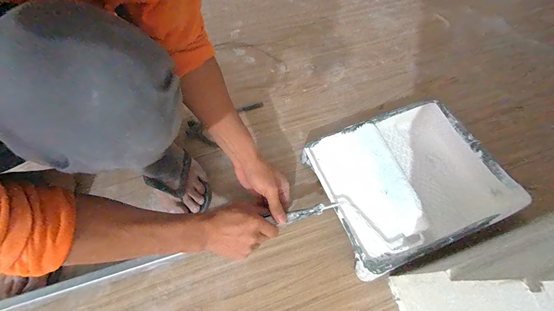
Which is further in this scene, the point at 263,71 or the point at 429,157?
the point at 263,71

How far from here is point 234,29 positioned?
848mm

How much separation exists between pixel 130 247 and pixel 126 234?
0.022 metres

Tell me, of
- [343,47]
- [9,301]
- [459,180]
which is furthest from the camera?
[343,47]

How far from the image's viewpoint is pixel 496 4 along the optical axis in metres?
0.975

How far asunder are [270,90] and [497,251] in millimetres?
586

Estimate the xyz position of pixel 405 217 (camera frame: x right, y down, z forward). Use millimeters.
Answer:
(235, 114, 449)

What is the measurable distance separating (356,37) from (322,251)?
70.4 cm

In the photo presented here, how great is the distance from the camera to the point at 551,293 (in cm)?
20.1

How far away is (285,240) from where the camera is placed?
50.7 centimetres

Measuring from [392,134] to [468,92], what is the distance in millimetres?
324

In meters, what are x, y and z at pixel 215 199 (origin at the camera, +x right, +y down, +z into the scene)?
(-0.136, 0.098, 0.543)

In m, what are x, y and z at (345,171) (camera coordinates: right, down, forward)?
(0.145, 0.033, 0.516)

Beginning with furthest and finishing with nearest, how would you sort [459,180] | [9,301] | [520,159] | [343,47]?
[343,47] > [520,159] > [459,180] > [9,301]

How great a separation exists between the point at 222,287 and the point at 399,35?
0.897 meters

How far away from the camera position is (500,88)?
724 millimetres

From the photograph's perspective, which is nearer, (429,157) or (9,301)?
(9,301)

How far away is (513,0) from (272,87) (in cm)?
101.3

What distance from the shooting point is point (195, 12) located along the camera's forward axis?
332 mm

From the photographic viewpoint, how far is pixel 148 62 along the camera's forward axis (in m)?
0.220

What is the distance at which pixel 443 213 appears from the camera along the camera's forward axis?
19.64 inches

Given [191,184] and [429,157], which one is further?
[429,157]

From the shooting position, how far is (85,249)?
0.293 meters
